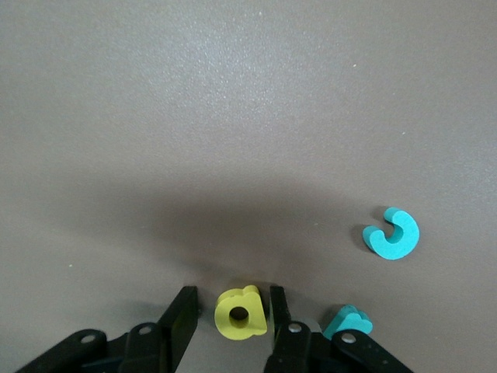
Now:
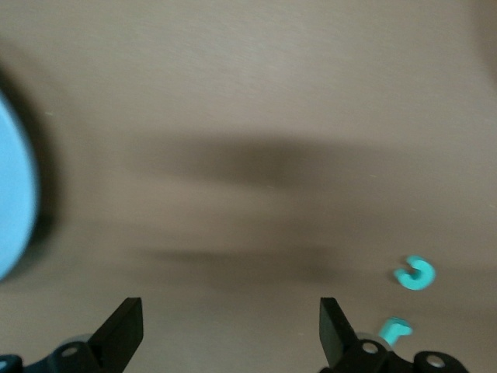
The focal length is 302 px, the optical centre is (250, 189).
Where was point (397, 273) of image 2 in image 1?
[368, 231]
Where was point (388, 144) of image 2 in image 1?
[384, 22]
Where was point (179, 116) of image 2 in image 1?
out of view
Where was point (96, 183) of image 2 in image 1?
out of view
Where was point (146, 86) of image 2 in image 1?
out of view
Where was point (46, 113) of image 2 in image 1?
out of view
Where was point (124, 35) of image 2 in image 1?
out of view
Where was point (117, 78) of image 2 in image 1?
out of view
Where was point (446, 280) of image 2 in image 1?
[431, 257]
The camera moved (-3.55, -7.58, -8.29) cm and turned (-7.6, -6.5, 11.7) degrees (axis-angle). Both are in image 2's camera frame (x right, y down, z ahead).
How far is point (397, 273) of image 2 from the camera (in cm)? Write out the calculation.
In image 1: (368, 231)
Lens distortion: small
Corrected for the turn = (368, 231) rotated by (7.6, 6.5, -11.7) degrees = (411, 163)
Parallax in y = 163 − 273 = -110 px
Pixels from centre = 163 − 189 = -26 px
Depth = (focal length × move down − pixels from centre × move ahead) / parallax = (302 × (-7.58) − (-26) × (-8.29)) / (-110) = (-2289.16 − 215.54) / (-110) = -2504.7 / (-110) = 22.8 cm
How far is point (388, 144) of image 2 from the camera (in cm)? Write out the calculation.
In image 1: (384, 22)
Lens distortion: small
Corrected for the turn = (384, 22) rotated by (7.6, 6.5, -11.7) degrees = (395, -79)
Parallax in y = -79 − 144 = -223 px
Pixels from centre = -79 − 189 = -268 px
Depth = (focal length × move down − pixels from centre × move ahead) / parallax = (302 × (-7.58) − (-268) × (-8.29)) / (-223) = (-2289.16 − 2221.72) / (-223) = -4510.88 / (-223) = 20.2 cm
